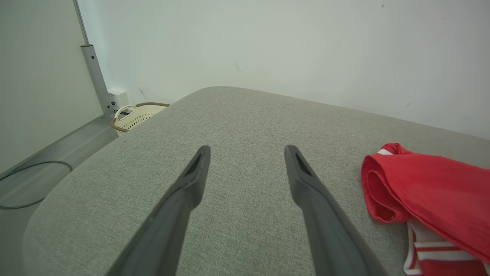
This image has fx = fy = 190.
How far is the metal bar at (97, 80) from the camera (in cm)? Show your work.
Actual size ≈ 29.4 cm
Endpoints: (86, 44), (108, 115)
Apparent size = √((108 - 86)² + (115 - 44)²) = 74 px
Distance from the camera = focal length × actual size / apparent size = 190 × 29.4 / 74 = 75.5 cm
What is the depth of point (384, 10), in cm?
46.0
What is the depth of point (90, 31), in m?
0.735
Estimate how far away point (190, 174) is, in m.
0.088
